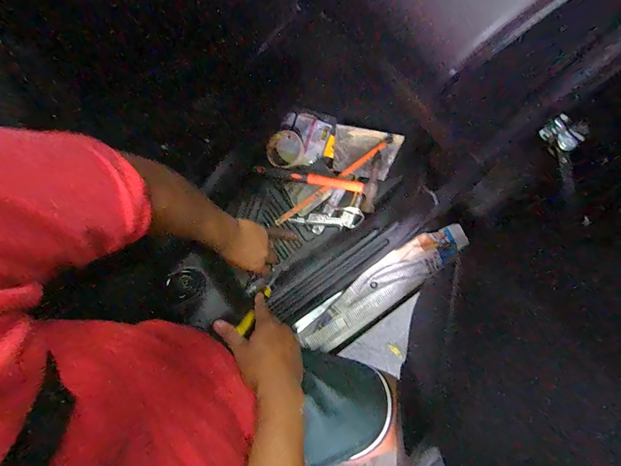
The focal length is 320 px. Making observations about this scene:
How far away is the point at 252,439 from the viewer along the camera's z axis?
0.364m

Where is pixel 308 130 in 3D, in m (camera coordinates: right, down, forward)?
(-0.005, -0.235, 0.726)

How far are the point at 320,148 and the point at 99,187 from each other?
52.7cm

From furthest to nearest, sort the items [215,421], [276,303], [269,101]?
1. [269,101]
2. [276,303]
3. [215,421]

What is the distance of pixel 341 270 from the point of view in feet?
1.987

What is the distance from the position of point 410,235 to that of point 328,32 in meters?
0.422

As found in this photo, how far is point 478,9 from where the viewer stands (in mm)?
547

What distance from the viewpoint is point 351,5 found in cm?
58.9

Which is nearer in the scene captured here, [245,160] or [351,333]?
[351,333]

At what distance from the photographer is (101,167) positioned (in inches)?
10.59

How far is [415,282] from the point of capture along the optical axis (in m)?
0.634

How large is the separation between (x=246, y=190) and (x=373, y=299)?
1.202 feet

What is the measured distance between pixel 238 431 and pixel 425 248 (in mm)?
439

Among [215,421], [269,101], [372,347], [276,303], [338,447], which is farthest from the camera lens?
[372,347]

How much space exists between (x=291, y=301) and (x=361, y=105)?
1.448 ft

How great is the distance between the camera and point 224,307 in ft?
1.988

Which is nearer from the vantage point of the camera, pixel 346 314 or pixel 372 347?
pixel 346 314

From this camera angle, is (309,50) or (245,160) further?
(245,160)

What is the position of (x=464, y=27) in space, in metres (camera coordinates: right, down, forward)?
(0.273, -0.364, 0.567)

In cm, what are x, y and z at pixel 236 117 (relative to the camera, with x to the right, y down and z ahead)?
(-16.0, -25.2, 68.7)

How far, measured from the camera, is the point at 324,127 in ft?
2.364

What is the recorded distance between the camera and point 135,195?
11.51 inches

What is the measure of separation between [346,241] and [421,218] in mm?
144
